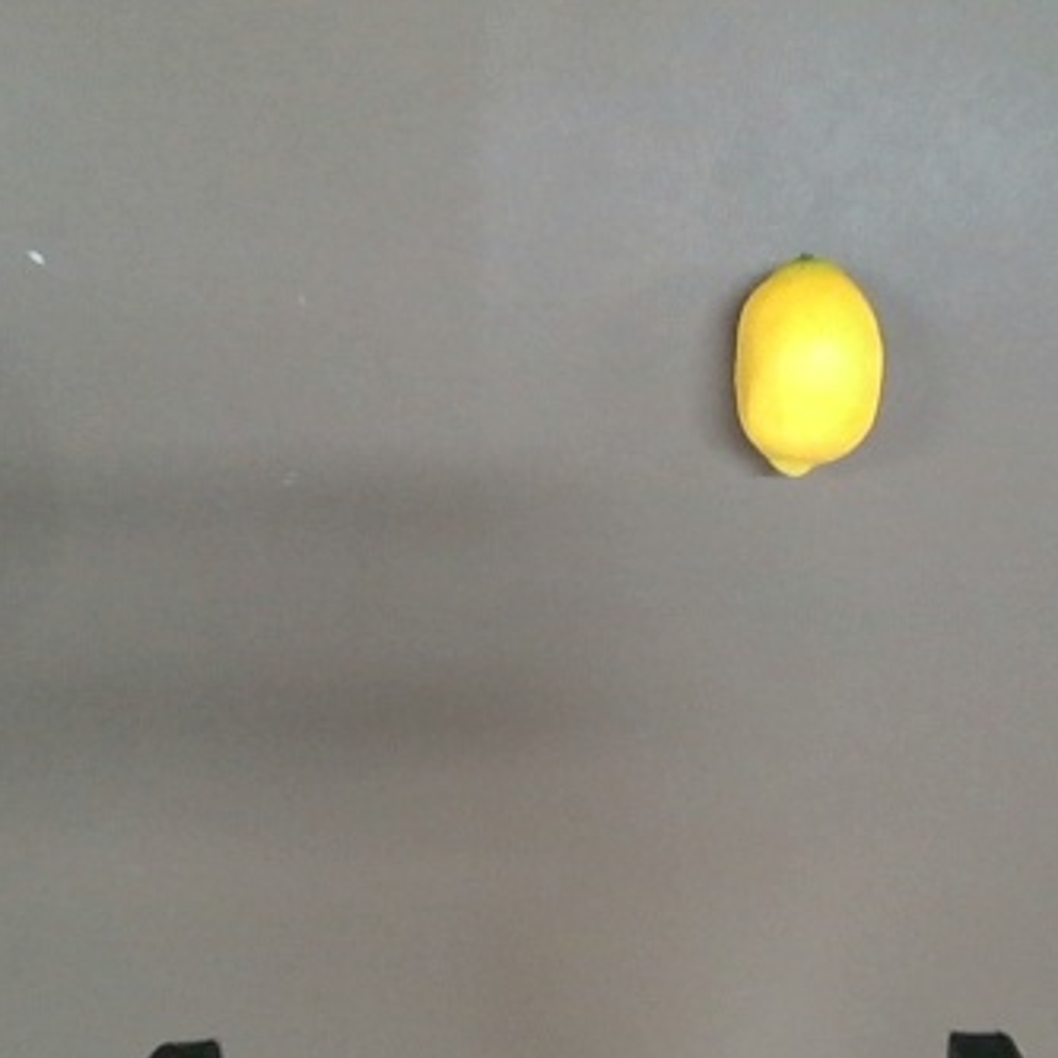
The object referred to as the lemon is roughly 89 millimetres long.
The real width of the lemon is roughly 61 millimetres.
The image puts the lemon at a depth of 505 millimetres.
